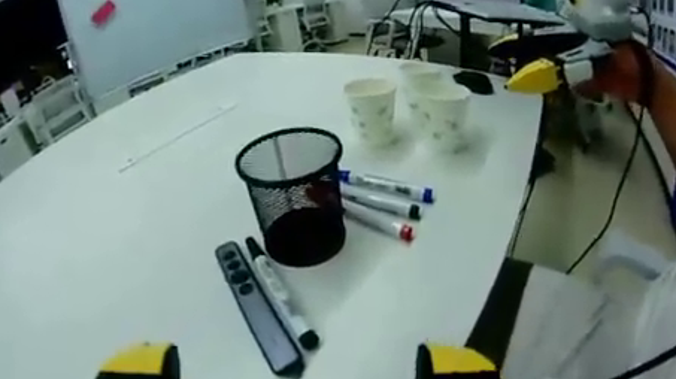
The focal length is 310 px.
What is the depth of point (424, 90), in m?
0.437
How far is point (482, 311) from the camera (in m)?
0.212
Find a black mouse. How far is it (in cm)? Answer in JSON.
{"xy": [472, 79], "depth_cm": 56.0}
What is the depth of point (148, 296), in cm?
28.4
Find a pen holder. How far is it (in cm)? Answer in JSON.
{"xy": [287, 167], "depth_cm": 30.3}
